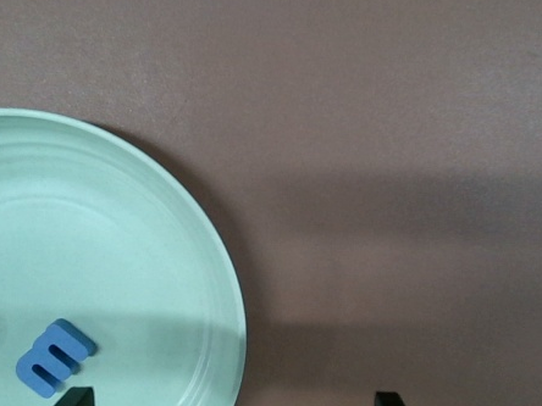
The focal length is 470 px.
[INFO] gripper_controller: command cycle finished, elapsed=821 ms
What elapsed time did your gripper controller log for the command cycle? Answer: The log gives an elapsed time of 821 ms.
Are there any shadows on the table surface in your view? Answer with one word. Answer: Yes
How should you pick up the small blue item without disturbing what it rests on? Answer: Grip it gently by its sides and lift it straight up, keeping your fingers from pressing on the plate.
What depth does the camera see the green plate @ x=182, y=242 at? Answer: 22.1 cm
Does pixel x=29, y=243 lie beyond 40 cm of the camera? Answer: No
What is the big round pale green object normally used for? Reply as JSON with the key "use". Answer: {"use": "serving or holding food"}
